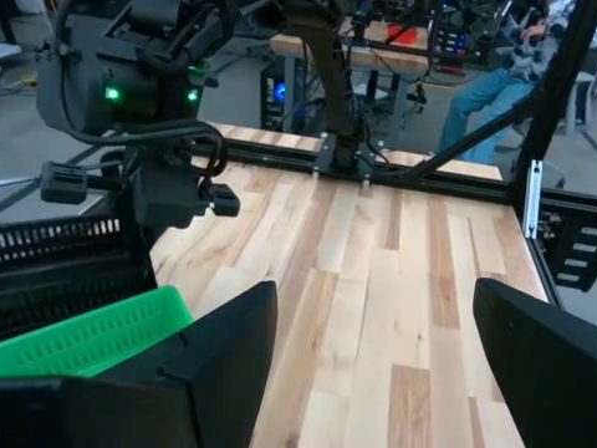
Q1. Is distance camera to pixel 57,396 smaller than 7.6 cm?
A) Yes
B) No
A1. A)

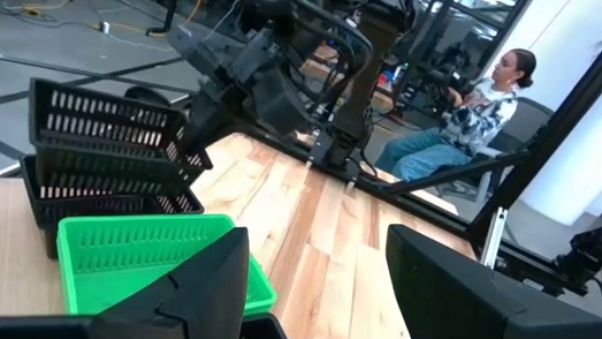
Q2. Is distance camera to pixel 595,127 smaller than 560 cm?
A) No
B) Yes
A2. B)

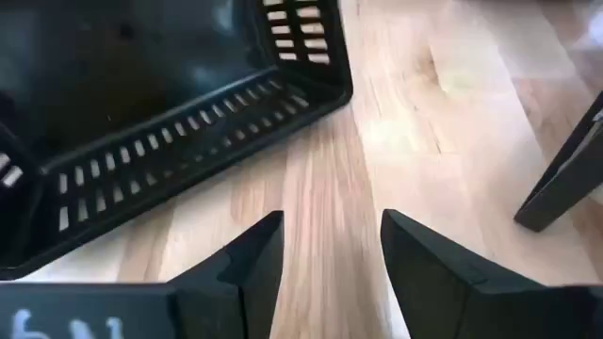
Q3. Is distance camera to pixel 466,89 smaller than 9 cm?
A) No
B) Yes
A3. A)

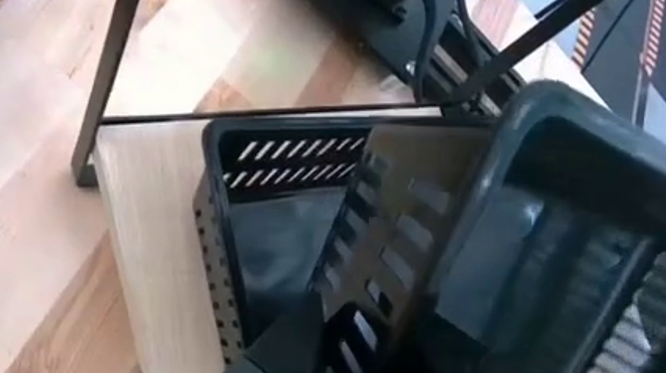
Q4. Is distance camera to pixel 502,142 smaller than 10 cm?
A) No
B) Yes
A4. B)

